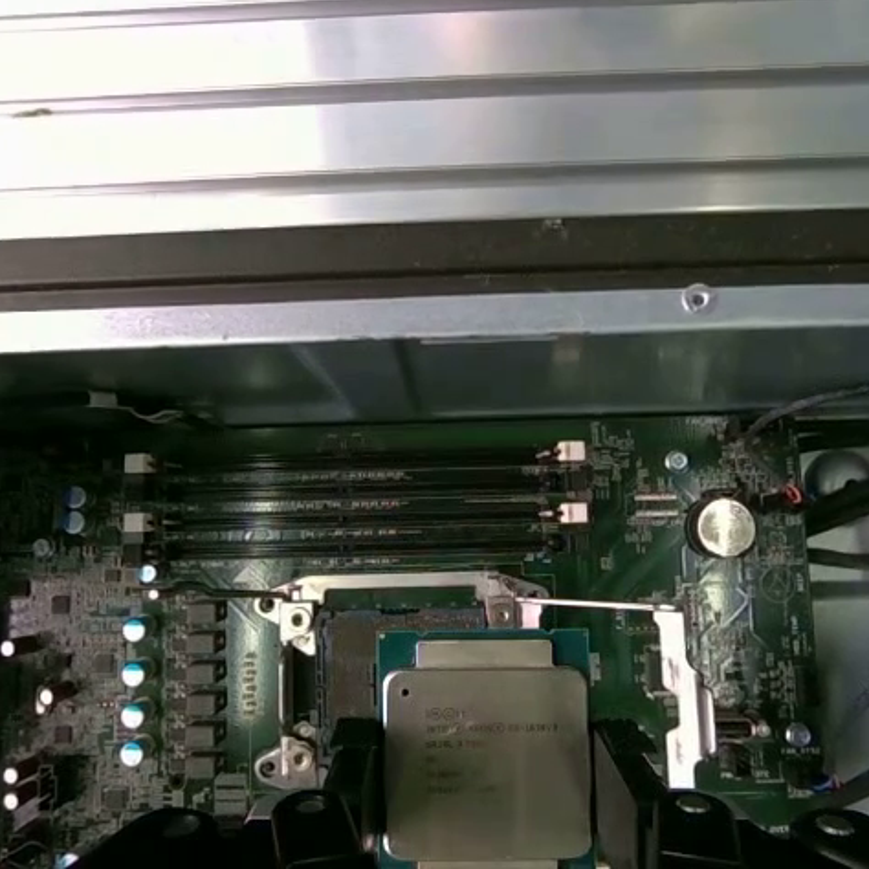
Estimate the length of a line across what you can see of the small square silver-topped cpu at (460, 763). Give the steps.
True size ≈ 3.9 cm
Edges: (386, 765), (590, 762)
Size in the image = sqrt((590 - 386)^2 + (765 - 762)^2) = 204 px
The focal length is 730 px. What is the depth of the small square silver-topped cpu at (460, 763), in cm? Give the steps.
Distance from the camera = focal length * true size / size in the image = 730 * 3.9 / 204 = 14.0 cm
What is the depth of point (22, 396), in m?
0.211
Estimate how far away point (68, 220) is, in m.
0.302
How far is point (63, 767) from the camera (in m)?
0.251
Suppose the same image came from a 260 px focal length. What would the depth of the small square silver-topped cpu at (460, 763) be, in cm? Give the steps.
Distance from the camera = focal length * true size / size in the image = 260 * 3.9 / 204 = 5.0 cm
